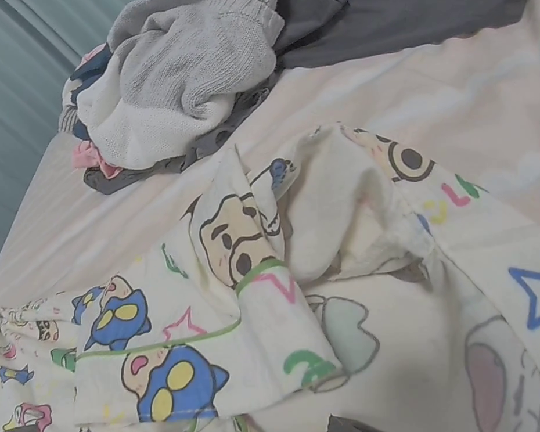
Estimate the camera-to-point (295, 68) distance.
310 millimetres
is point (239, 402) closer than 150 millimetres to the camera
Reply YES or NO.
YES
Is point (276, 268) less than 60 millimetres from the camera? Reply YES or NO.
NO
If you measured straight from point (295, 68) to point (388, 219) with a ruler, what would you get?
248 millimetres
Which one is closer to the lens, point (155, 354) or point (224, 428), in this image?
point (224, 428)
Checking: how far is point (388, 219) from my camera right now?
113 millimetres
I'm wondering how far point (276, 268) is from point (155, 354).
77 millimetres
